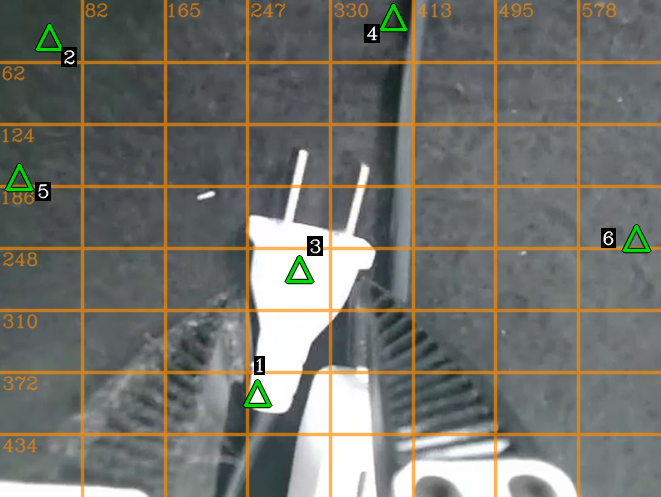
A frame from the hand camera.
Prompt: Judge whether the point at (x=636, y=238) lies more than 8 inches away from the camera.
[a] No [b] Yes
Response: a

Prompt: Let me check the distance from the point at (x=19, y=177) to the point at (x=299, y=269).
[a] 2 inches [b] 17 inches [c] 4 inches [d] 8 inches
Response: a

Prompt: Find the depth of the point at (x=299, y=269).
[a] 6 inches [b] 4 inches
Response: b

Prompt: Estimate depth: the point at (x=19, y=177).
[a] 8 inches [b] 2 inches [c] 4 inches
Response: c

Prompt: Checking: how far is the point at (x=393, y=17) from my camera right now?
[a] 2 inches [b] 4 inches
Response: b

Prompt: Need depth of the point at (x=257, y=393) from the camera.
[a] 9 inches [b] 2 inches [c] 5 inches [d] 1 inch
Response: c

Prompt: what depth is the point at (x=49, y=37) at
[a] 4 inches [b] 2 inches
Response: a

